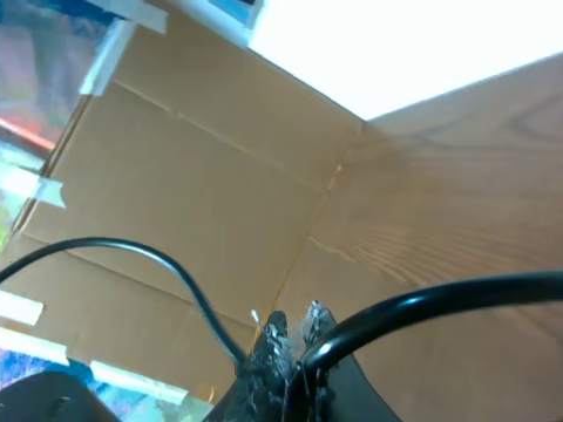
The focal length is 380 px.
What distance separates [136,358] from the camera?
34.03 inches

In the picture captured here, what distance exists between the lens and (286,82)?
93.0cm

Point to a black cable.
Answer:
[481, 291]

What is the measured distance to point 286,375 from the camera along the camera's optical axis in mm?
63

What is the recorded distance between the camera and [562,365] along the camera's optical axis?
0.309 m

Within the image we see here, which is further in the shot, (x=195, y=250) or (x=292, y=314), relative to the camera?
(x=195, y=250)

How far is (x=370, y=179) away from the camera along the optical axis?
79.4 cm

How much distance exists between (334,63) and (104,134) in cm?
52.1

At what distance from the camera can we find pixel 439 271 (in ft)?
1.602

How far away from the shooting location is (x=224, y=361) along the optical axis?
91.6 cm

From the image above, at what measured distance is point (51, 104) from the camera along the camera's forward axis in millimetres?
811

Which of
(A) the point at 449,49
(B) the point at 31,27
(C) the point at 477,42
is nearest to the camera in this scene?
(C) the point at 477,42

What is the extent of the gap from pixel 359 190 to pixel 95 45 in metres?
0.651

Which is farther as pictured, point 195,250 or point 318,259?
point 195,250

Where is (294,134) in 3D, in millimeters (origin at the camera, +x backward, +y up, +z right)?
(-942, 190, 34)

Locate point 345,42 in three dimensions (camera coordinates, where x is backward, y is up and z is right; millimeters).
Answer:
(-718, 320, 122)

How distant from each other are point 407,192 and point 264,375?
0.622 meters

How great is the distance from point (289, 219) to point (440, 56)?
496 mm
